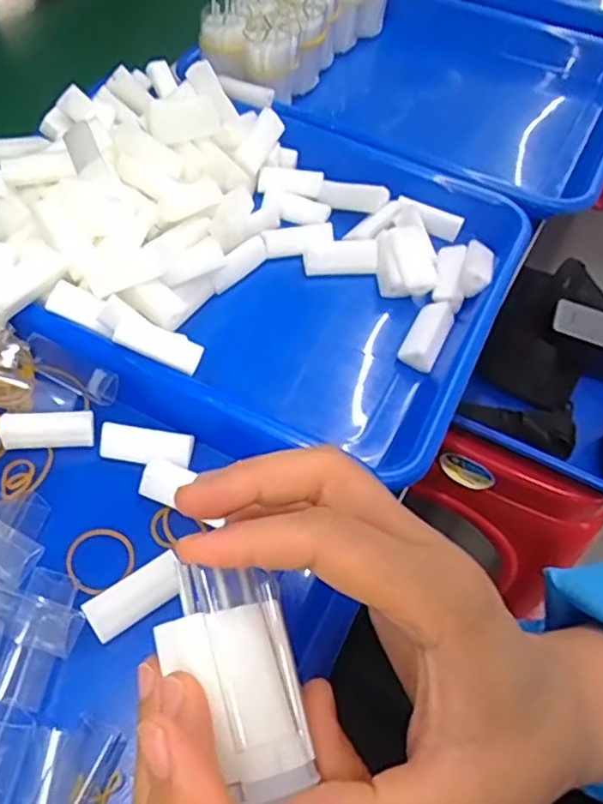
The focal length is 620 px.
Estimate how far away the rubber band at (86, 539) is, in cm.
28.9
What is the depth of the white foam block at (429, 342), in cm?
36.5
